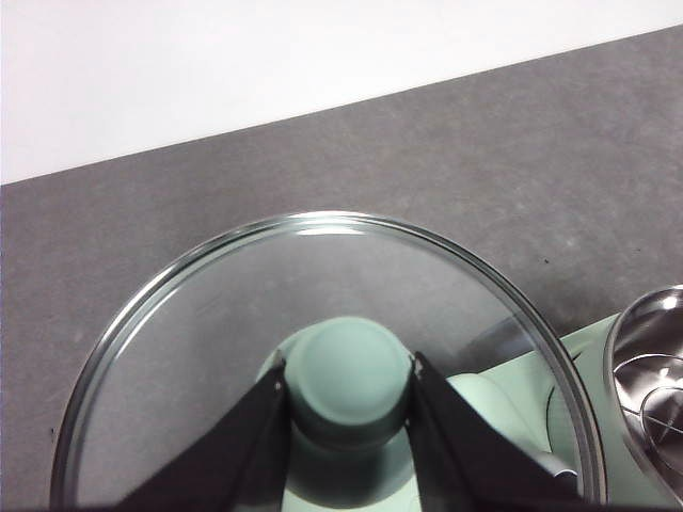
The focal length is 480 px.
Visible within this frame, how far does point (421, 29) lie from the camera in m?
0.562

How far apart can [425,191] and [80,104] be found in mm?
350

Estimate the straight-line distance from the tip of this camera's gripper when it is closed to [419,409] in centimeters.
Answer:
2.7

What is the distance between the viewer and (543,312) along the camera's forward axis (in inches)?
17.82

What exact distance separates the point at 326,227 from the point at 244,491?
0.349 feet

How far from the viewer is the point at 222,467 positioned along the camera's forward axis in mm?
76

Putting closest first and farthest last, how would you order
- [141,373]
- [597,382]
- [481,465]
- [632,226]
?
[481,465], [141,373], [597,382], [632,226]

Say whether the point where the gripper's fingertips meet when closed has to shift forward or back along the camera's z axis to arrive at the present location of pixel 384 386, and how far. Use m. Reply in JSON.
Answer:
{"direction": "back", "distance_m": 0.019}

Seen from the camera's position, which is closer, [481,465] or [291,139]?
[481,465]

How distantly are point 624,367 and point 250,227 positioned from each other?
11.58 inches

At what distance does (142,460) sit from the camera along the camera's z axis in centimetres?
15.0

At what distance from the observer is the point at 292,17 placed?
480mm

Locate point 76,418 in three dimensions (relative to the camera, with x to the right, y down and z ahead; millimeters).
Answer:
(-78, 46, 139)

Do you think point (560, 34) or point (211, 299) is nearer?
point (211, 299)

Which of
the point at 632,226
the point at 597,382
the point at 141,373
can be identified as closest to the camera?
the point at 141,373

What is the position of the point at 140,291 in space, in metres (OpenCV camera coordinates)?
(-0.067, 0.011, 0.155)

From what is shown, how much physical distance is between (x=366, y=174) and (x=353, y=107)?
4.51 inches

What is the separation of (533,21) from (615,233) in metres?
0.307

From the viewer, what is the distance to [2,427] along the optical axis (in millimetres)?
362

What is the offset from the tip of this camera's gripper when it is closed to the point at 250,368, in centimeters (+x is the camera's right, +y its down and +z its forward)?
(-3.7, 1.1, 5.1)

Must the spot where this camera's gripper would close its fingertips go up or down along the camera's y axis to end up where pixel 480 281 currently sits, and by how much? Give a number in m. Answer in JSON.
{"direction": "up", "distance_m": 0.021}

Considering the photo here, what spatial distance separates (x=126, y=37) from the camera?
427 millimetres

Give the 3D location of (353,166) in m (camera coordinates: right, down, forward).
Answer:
(0.005, -0.101, 0.544)

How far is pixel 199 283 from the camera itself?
16.2 centimetres

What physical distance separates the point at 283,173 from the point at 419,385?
453 mm

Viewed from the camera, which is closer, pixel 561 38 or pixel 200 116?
pixel 200 116

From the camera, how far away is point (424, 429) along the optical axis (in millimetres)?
99
